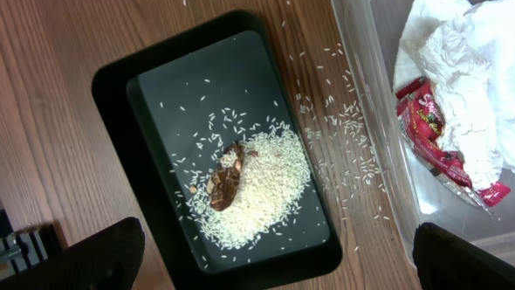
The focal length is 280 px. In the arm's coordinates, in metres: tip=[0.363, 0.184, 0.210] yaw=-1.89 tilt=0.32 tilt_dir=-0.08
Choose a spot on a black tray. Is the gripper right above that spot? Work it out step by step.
Black tray: pixel (220, 52)
Going straight down, the gripper lands at: (295, 137)
Error right in the image ≈ -0.081 m
Error up in the image ≈ 0.088 m
Image right, in the arm's axes = (cos(yaw), sin(yaw)) = (cos(-1.89), sin(-1.89)) = (-0.314, -0.949)
Image up, in the arm's axes = (-sin(yaw), cos(yaw)) = (0.949, -0.314)
Move = error right · image right + error up · image up = -0.081 · (-0.314, -0.949) + 0.088 · (0.949, -0.314) = (0.109, 0.049) m
New position = tip + move = (0.363, 0.184) + (0.109, 0.049) = (0.472, 0.233) m
Distance to move = √(0.109² + 0.049²) = 0.120 m
Lined up (within 0.02 m)? 0.120 ≥ 0.02, so no
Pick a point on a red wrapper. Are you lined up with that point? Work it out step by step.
Red wrapper: pixel (420, 114)
Going straight down, the gripper lands at: (295, 137)
Error right in the image ≈ 0.120 m
Error up in the image ≈ 0.027 m
Image right, in the arm's axes = (cos(yaw), sin(yaw)) = (cos(-1.89), sin(-1.89)) = (-0.314, -0.949)
Image up, in the arm's axes = (-sin(yaw), cos(yaw)) = (0.949, -0.314)
Move = error right · image right + error up · image up = 0.120 · (-0.314, -0.949) + 0.027 · (0.949, -0.314) = (-0.012, -0.122) m
New position = tip + move = (0.363, 0.184) + (-0.012, -0.122) = (0.351, 0.062) m
Distance to move = √((-0.012)² + (-0.122)²) = 0.123 m
Lined up (within 0.02 m)? 0.123 ≥ 0.02, so no
